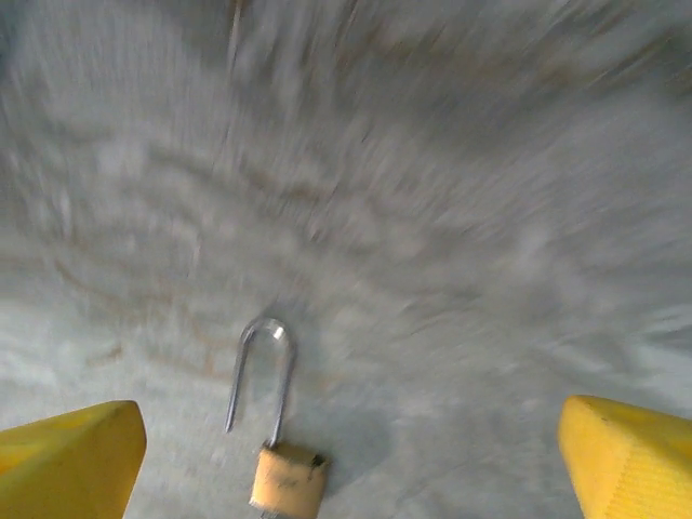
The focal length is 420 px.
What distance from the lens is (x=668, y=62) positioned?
0.454 feet

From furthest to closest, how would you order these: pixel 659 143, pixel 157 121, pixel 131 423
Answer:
pixel 157 121 → pixel 659 143 → pixel 131 423

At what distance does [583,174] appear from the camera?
0.480ft

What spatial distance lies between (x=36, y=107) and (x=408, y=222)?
0.17 m

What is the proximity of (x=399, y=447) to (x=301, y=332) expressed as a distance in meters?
0.06

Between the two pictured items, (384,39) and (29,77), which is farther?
(29,77)

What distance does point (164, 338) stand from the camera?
19.1 cm

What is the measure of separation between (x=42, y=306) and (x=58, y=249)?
0.100 feet

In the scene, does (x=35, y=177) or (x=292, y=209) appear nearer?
(x=292, y=209)

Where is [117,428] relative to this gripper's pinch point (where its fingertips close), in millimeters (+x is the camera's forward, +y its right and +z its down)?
(-9, -48, -1)

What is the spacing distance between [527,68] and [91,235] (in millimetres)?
192

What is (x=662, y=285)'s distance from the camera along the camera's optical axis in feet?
0.49

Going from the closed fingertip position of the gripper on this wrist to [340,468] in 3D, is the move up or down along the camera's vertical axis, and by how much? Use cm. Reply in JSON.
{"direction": "down", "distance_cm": 5.5}

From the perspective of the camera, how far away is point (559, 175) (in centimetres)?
14.8

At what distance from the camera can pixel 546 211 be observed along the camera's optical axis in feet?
0.49

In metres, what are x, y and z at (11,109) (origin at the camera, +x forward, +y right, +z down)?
(0.188, -0.151, -0.067)

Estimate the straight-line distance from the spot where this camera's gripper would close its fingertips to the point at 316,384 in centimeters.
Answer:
8.9

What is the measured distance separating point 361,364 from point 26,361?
0.17m

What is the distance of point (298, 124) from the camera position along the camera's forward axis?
0.16 metres

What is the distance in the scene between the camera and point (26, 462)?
0.217 feet

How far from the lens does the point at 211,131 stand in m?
0.17

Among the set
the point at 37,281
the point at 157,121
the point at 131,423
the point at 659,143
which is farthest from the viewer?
the point at 37,281

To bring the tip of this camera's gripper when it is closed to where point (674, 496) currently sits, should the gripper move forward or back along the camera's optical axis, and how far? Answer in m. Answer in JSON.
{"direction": "back", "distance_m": 0.030}

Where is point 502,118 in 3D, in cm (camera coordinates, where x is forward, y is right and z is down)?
(14.8, 5.4, -5.0)

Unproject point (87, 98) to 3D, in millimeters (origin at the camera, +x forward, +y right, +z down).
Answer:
(180, -112, -69)

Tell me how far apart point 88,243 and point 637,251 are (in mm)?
225
